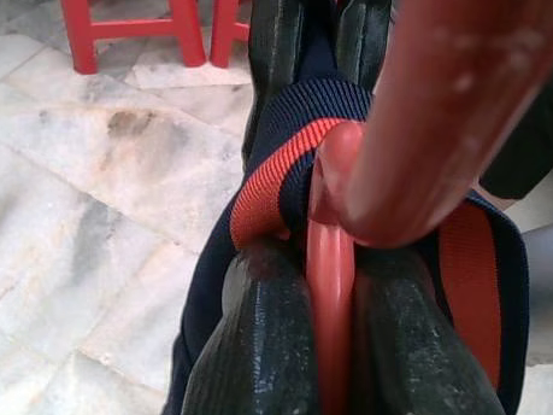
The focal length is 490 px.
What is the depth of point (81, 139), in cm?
114.5
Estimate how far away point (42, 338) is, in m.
0.88
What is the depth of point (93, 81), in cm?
125.1
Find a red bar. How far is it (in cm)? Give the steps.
Pixel: (115, 29)
Opposite edges: (91, 31), (173, 25)
Apparent span = √((173 - 91)² + (31 - 25)²) = 82 px
Physical span ≈ 20.0 cm
Depth = focal length · physical span / apparent span = 490 · 20.0 / 82 = 119.5 cm
